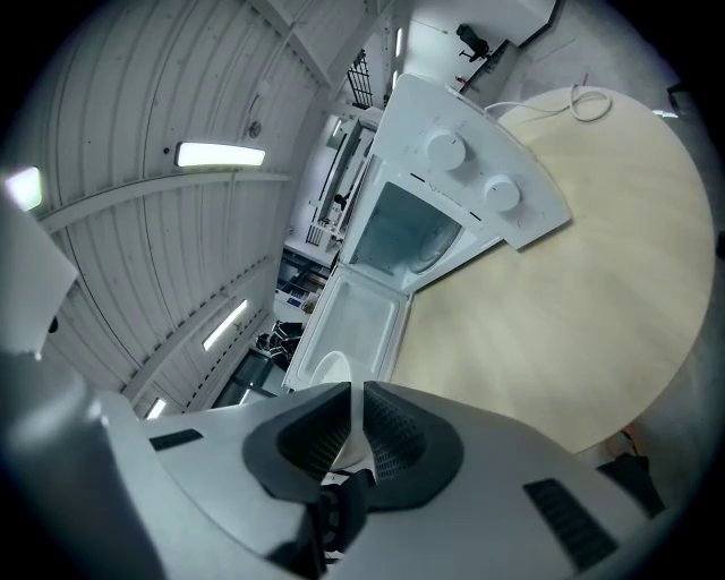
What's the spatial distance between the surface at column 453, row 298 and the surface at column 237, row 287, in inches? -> I get 138.7 inches.
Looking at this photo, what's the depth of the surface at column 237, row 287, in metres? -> The surface at column 237, row 287 sits about 2.824 metres away.
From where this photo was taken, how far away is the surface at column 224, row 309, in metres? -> The depth is 2.777 metres.
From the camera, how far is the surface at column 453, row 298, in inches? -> 13.4 inches, roughly.
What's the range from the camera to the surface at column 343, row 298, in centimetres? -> Somewhere near 46.3 centimetres.
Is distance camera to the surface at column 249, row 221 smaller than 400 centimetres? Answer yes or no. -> Yes.
